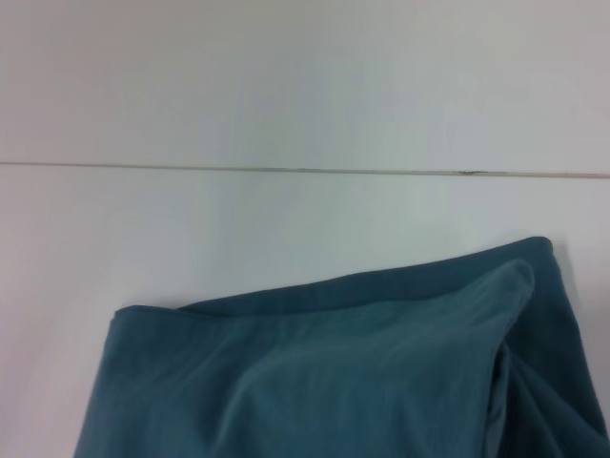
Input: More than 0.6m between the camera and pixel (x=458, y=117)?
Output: No.
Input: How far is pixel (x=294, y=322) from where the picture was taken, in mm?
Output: Depth: 333mm.
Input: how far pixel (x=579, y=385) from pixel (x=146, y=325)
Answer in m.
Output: My estimate is 0.241m.
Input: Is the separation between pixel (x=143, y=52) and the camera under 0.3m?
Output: No.
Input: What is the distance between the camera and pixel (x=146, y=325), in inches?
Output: Depth: 14.0in.
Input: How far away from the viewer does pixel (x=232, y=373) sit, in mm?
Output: The depth is 320mm.
